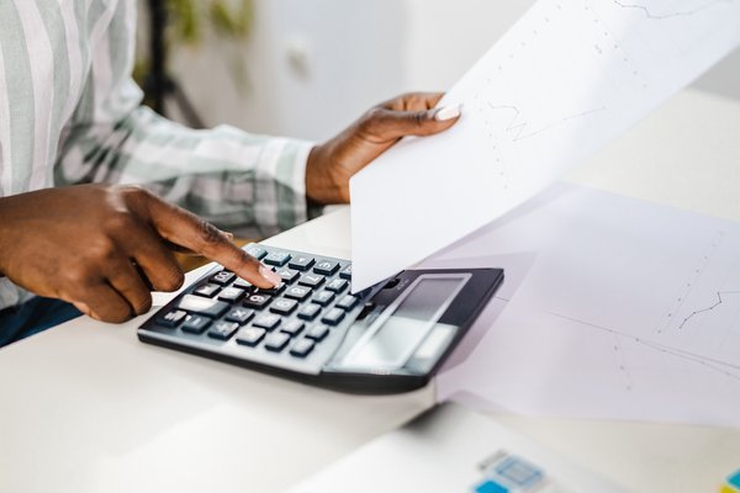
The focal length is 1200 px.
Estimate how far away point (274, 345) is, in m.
0.630
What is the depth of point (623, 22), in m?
0.640
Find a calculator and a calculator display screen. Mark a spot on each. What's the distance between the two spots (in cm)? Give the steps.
Calculator: at (326, 321), depth: about 64.9 cm
Calculator display screen: at (406, 323), depth: about 64.0 cm
Difference across the image: about 4.3 cm
Depth difference = 64.9 - 64.0 = 0.9 cm
Straight-line distance = sqrt(difference across the image^2 + depth difference^2) = sqrt(4.3^2 + 0.9^2) = 4.4 cm
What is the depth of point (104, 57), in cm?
96.4
